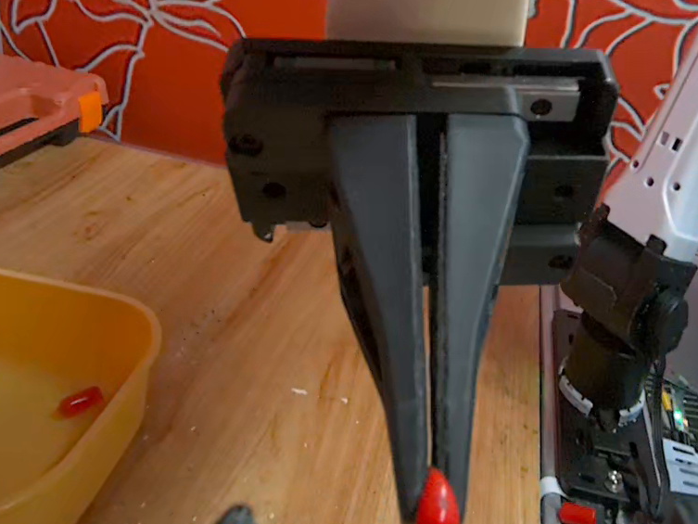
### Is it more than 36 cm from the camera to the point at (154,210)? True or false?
True.

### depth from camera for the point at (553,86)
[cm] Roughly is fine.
16 cm.

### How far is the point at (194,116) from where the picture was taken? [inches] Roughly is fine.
33 in.

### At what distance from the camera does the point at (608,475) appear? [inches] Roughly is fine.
17 in.

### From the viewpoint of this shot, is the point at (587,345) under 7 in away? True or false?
False.

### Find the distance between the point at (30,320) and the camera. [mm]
467 mm.

